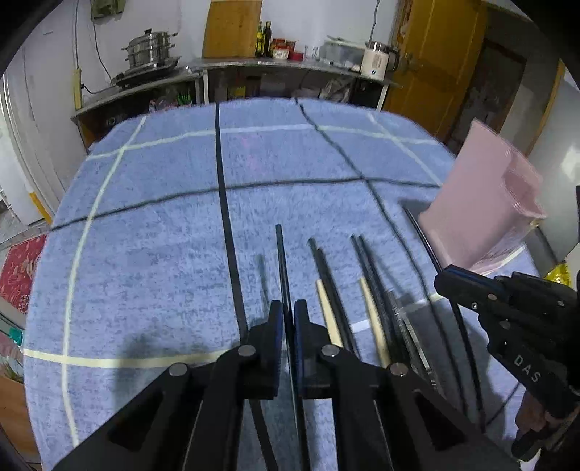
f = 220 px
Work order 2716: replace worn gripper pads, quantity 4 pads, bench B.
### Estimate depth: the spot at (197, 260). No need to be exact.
around 17 cm

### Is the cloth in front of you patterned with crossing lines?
Yes, it is.

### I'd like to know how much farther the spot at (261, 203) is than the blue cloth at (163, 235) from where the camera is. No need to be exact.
around 3 cm

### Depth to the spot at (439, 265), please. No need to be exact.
around 20 cm

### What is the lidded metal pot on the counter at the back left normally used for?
It is normally used for cooking food.

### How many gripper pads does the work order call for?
4 pads

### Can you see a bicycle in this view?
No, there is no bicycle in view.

